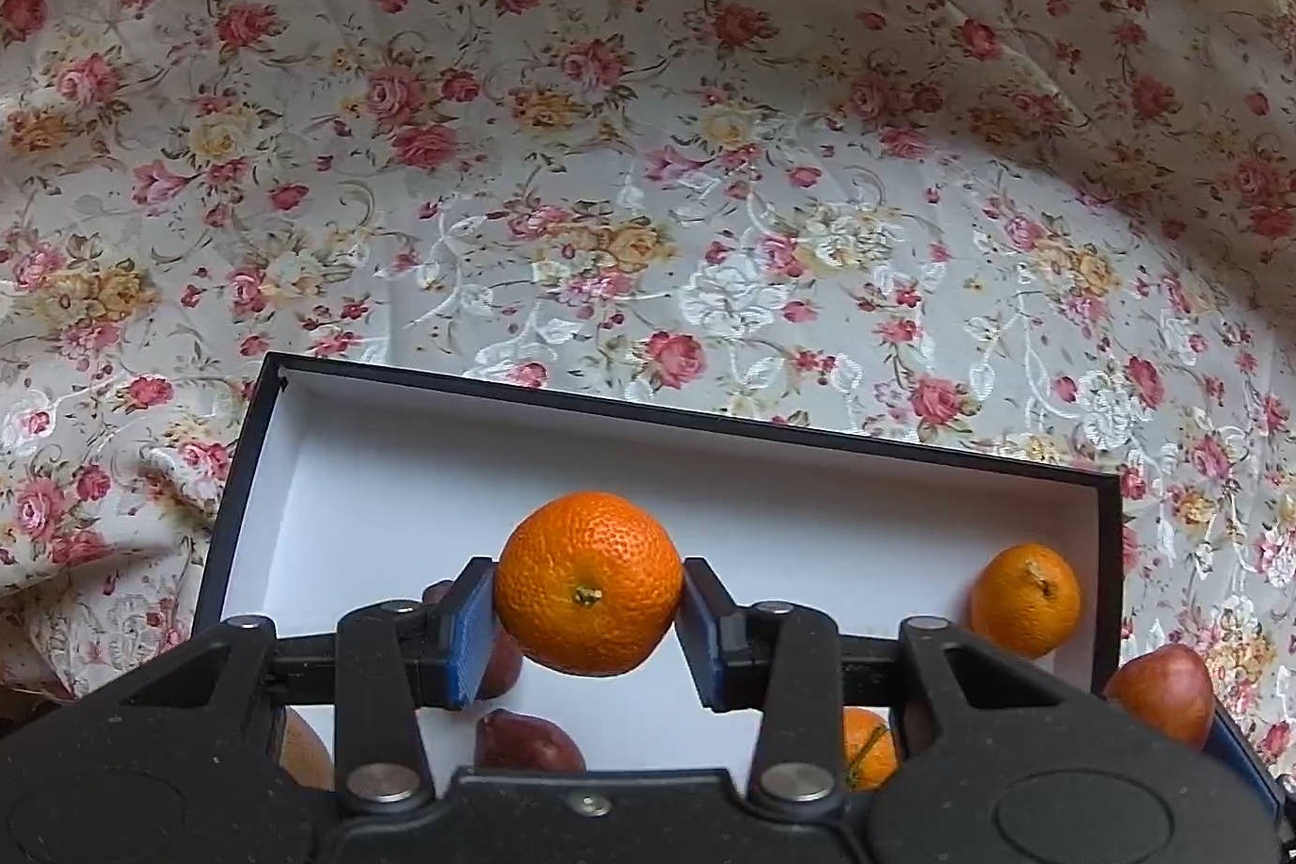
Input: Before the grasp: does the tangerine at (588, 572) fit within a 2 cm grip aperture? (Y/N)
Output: N.
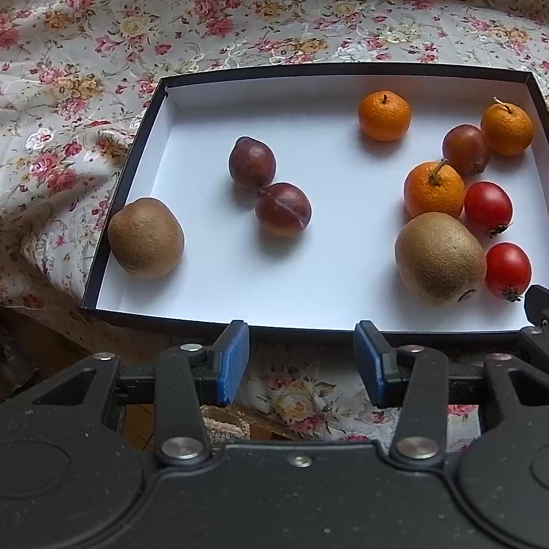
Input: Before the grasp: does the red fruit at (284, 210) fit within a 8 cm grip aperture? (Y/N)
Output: Y.
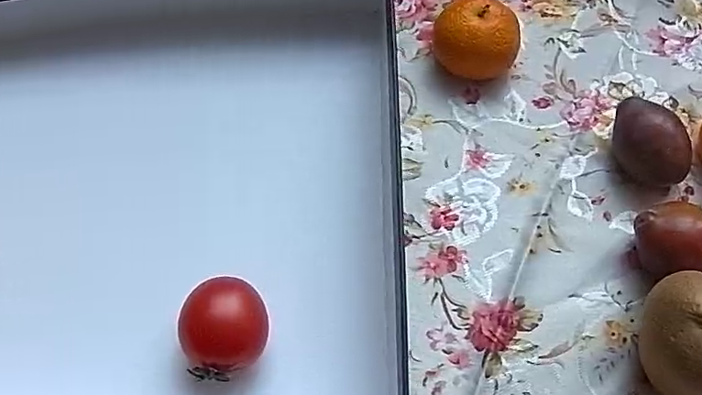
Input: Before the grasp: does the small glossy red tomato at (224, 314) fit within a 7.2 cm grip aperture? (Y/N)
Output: Y.
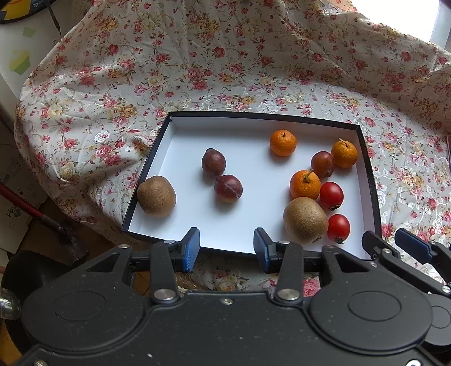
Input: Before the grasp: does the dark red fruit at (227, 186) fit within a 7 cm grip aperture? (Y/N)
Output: Y.
